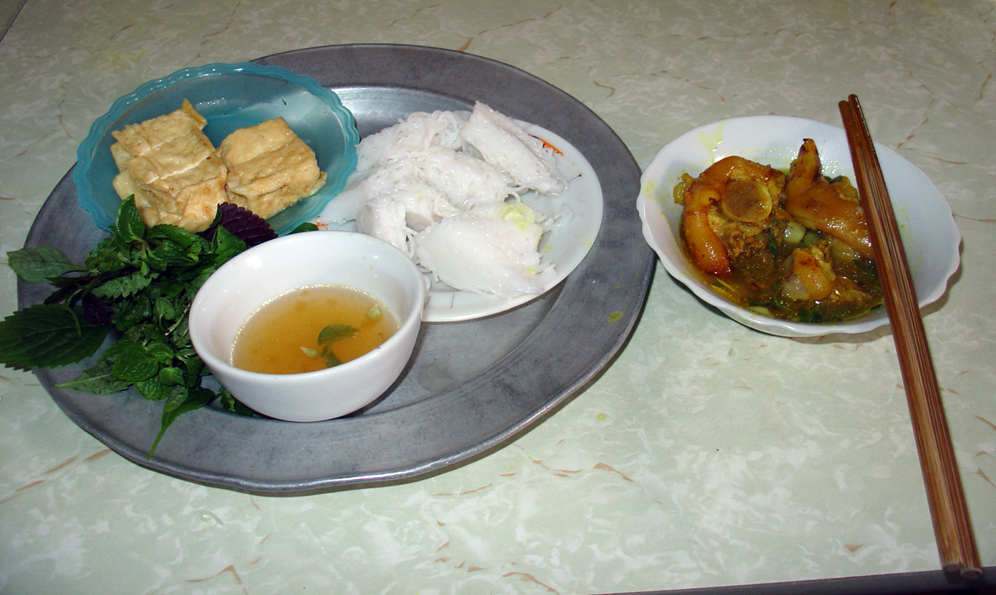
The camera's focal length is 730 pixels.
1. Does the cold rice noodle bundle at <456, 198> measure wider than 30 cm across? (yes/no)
No
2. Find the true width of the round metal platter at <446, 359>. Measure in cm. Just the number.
26.0
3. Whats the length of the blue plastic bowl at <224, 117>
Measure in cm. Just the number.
15.9
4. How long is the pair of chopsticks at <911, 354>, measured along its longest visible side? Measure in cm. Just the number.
18.8
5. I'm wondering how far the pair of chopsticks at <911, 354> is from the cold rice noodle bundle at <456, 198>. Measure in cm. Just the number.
22.9
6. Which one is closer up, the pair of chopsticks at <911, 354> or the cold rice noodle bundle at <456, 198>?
pair of chopsticks
